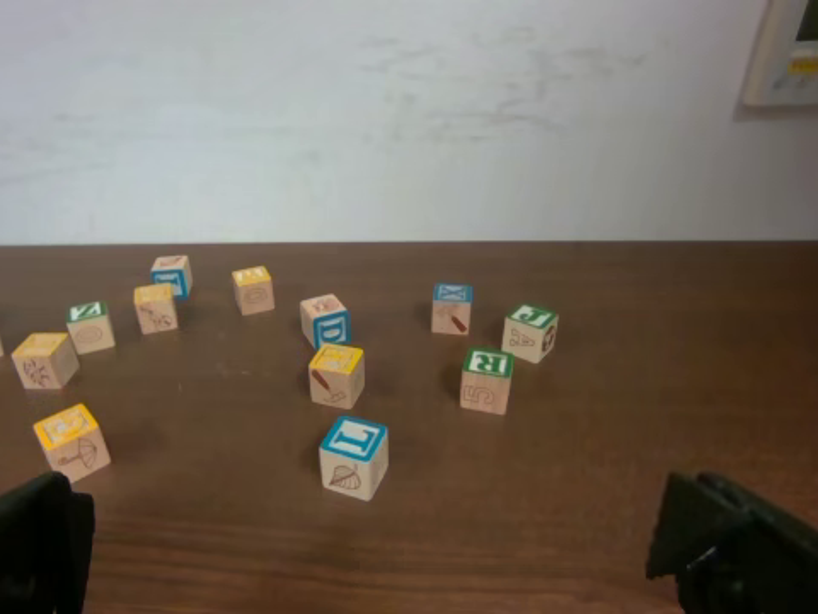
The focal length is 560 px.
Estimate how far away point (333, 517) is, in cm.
30.9
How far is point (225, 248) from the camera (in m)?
0.65
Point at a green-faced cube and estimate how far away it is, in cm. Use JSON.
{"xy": [530, 326], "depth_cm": 42.4}
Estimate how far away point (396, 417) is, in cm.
38.2
